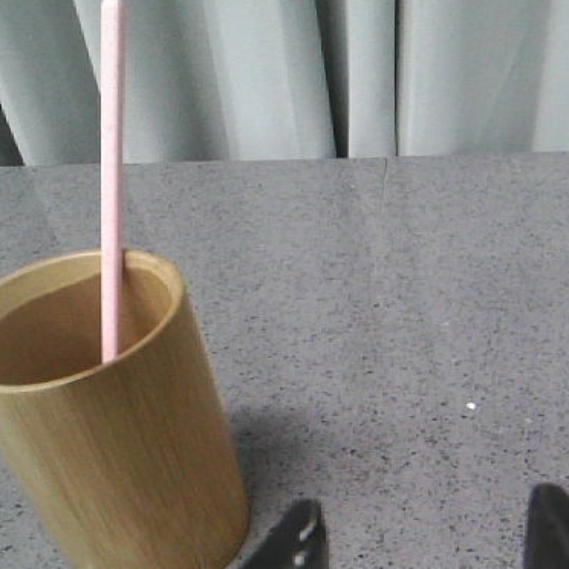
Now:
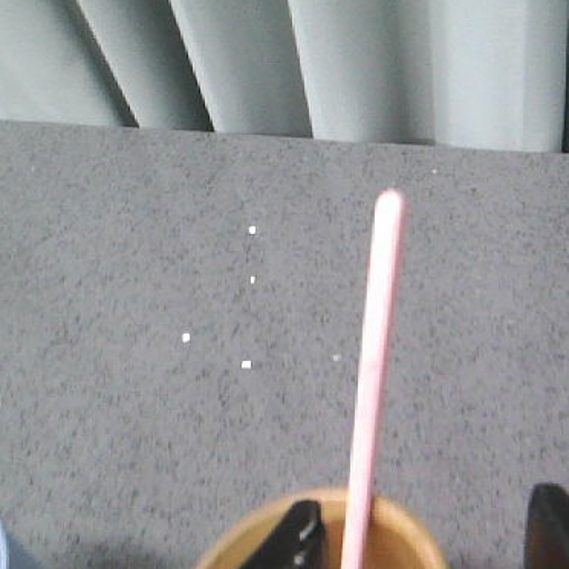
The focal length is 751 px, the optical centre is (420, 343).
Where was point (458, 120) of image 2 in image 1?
[244, 135]
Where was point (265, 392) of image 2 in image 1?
hidden
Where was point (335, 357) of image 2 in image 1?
hidden
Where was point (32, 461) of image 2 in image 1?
out of view
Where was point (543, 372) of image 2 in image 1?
[316, 293]
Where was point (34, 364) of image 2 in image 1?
out of view
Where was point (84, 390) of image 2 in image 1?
out of view
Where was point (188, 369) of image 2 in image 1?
out of view
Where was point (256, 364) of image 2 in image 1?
hidden
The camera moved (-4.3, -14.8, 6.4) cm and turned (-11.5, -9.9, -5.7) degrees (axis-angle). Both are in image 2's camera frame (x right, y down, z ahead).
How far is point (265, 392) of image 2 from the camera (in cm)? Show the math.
Match in image 1: hidden, so can't triangulate
Depth ≈ 42.2 cm
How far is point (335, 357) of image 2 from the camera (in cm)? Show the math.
Match in image 1: hidden, so can't triangulate
Depth ≈ 43.4 cm
